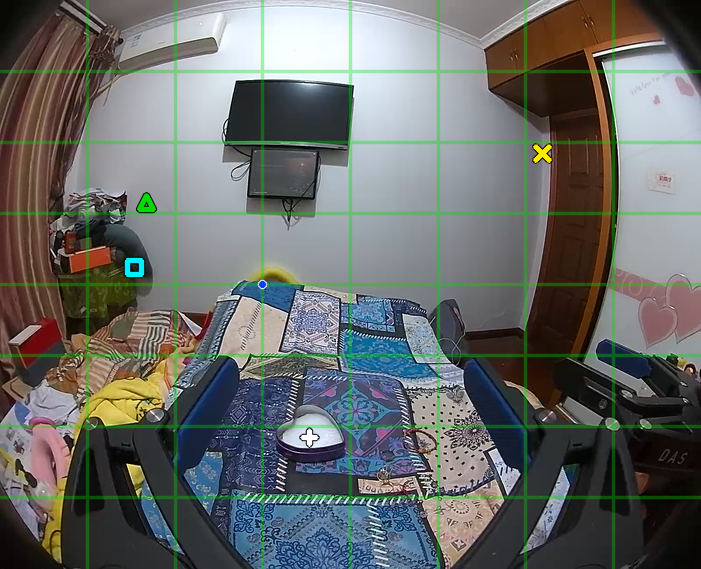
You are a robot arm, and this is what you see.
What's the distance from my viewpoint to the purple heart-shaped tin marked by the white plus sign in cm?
approx. 34.5 centimeters

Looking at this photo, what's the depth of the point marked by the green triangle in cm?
approx. 130.1 centimeters

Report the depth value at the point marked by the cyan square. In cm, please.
approx. 127.9 centimeters

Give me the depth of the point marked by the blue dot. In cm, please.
approx. 92.3 centimeters

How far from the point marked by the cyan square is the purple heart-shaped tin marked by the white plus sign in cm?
approx. 163.4 centimeters

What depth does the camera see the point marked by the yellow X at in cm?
approx. 169.3 centimeters

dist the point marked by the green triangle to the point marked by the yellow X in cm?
approx. 304.1 centimeters

